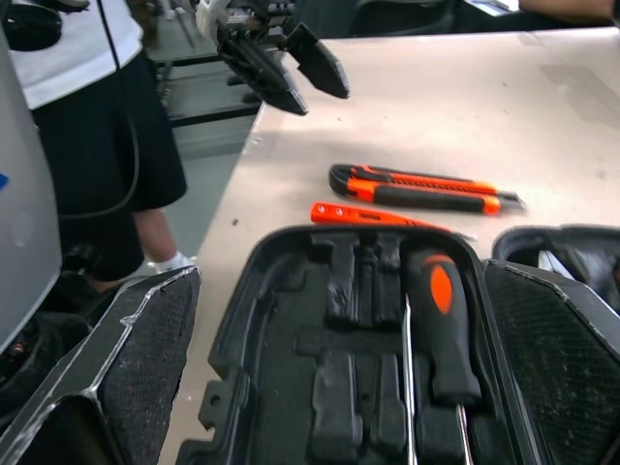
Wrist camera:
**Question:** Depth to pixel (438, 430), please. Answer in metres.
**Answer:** Estimated at 0.159 m.

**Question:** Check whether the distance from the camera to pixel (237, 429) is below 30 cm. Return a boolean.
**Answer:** true

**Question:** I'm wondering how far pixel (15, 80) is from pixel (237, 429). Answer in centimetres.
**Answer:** 19.9 cm or so.

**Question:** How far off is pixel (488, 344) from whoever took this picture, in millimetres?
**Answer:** The depth is 182 mm.

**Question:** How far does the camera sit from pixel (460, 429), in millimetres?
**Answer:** Depth: 158 mm.

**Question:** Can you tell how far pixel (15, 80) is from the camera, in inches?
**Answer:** The depth is 7.4 in.

